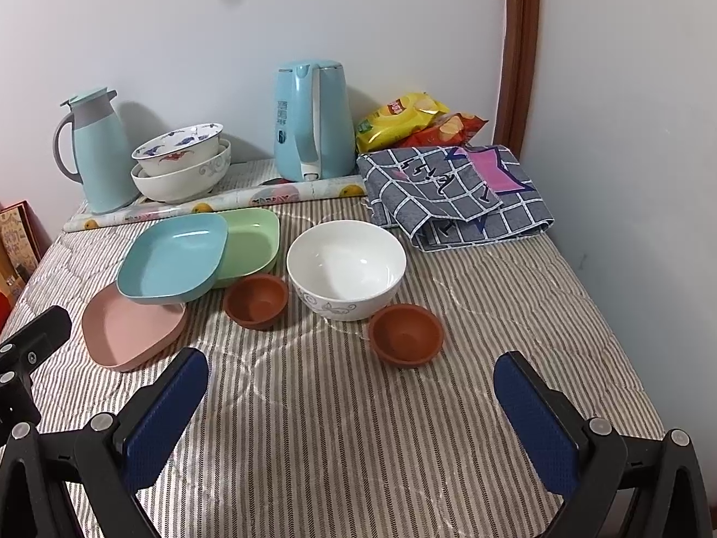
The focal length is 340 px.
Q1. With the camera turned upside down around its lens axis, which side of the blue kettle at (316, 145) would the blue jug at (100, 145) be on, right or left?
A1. right

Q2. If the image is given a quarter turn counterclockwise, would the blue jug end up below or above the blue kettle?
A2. below

